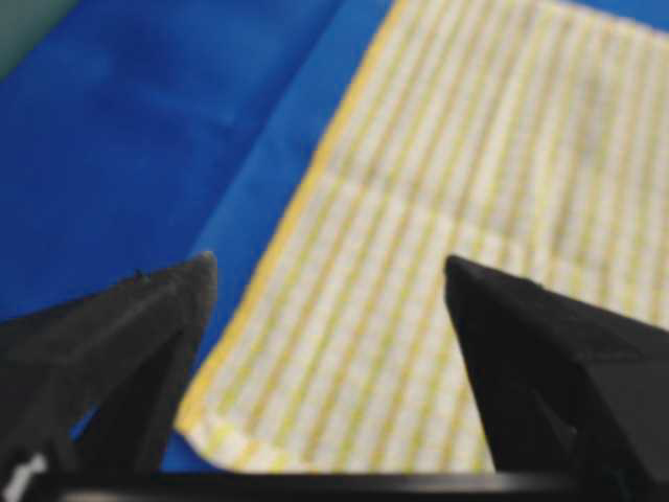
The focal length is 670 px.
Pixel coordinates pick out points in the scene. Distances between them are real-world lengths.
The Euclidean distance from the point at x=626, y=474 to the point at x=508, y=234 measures 10.2 inches.
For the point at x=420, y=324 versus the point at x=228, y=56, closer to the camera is the point at x=420, y=324.
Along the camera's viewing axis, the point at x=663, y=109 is 15.4 inches out.
